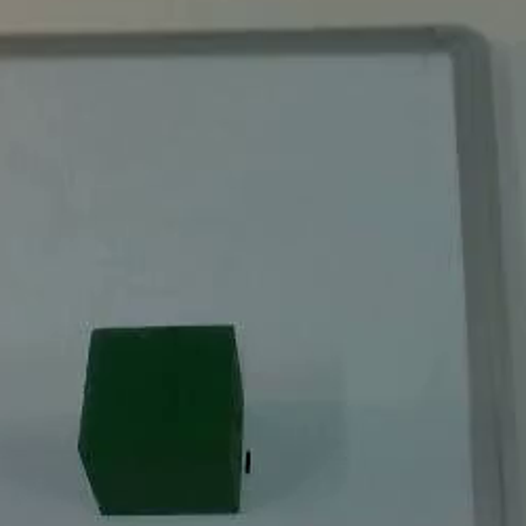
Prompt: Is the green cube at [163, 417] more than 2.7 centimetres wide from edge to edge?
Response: Yes

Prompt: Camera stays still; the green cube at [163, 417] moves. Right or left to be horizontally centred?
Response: right

